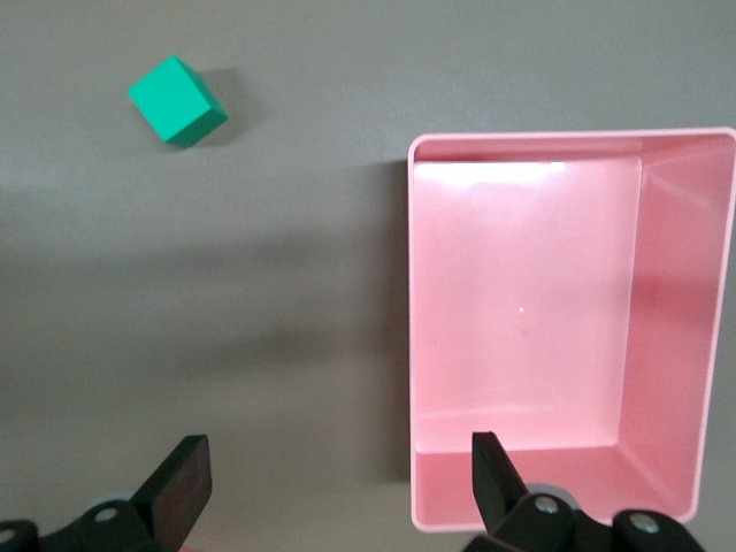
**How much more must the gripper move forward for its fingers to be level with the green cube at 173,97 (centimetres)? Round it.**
~21 cm

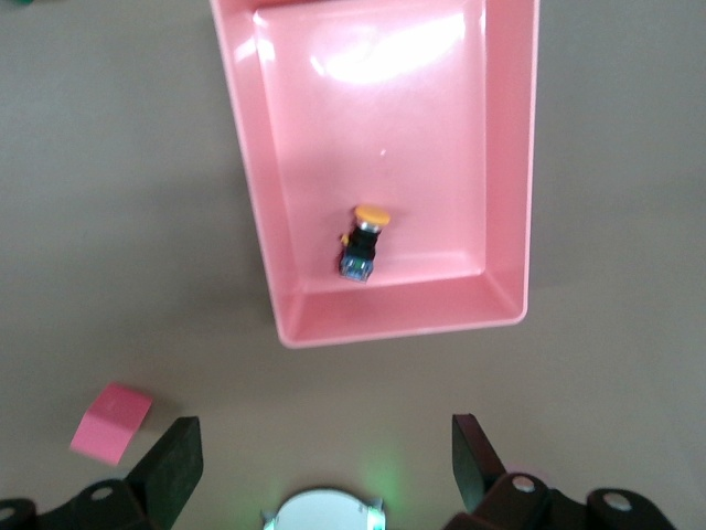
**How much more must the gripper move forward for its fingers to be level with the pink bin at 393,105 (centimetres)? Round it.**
~29 cm

